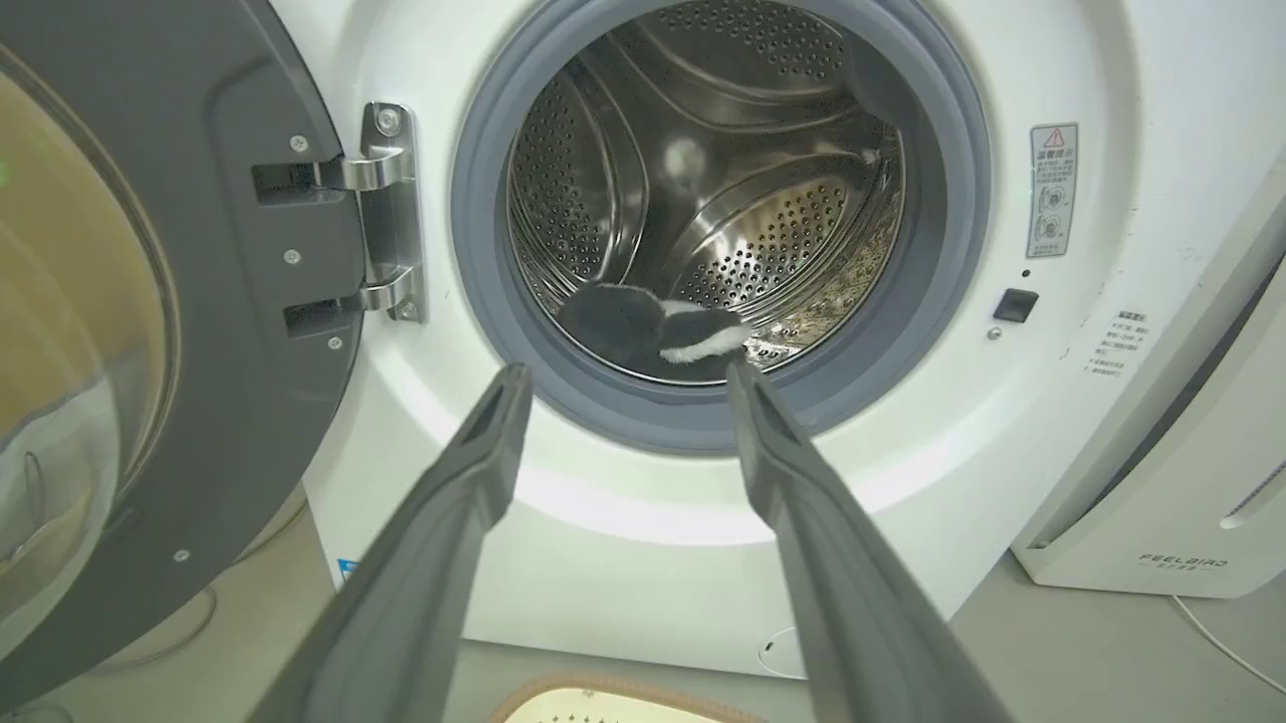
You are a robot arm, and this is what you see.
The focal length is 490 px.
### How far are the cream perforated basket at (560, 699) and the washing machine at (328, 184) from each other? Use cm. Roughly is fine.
Approx. 41 centimeters

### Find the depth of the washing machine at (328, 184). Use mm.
Approx. 268 millimeters

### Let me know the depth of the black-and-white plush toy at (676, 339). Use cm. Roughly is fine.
Approx. 48 centimeters

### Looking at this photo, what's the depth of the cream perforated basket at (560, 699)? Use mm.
Approx. 392 millimeters

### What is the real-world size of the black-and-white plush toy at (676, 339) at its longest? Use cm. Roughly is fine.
Approx. 18 centimeters

